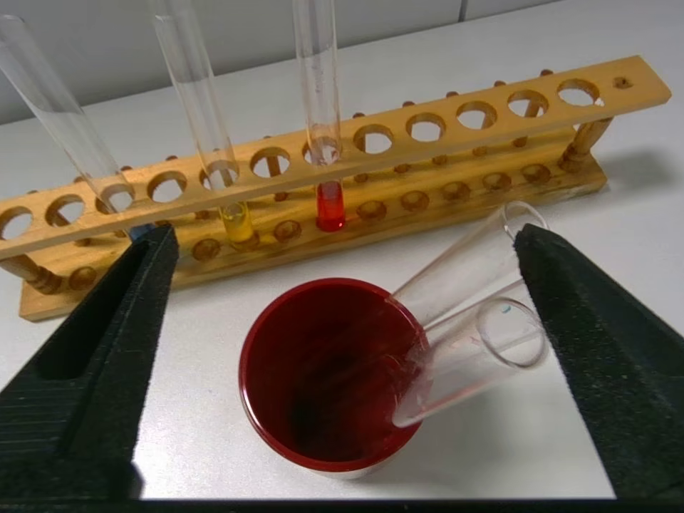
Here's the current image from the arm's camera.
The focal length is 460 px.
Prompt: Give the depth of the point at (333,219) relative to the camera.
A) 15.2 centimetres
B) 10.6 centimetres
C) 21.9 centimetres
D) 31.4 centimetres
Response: D

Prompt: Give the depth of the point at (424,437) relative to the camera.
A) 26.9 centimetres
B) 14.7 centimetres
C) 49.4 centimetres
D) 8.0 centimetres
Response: A

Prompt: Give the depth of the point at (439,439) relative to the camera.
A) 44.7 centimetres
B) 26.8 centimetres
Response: B

